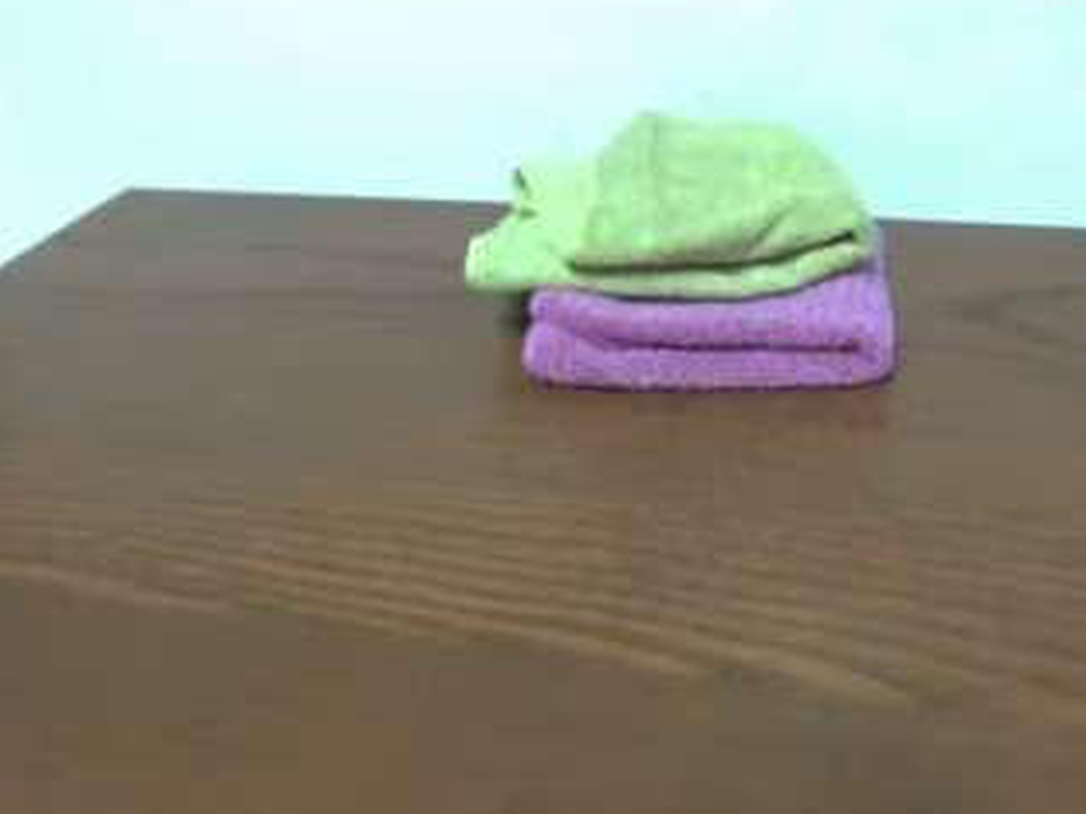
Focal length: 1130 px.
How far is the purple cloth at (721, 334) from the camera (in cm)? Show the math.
Physical size: about 15.3 cm
Opposite edges: (525, 359), (891, 314)
Size in the image = sqrt((891 - 525)^2 + (359 - 314)^2) = 369 px
Distance from the camera = focal length * physical size / size in the image = 1130 * 15.3 / 369 = 46.9 cm
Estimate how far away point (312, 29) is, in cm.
65.5
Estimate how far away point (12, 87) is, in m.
0.727
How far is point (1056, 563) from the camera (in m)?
0.373
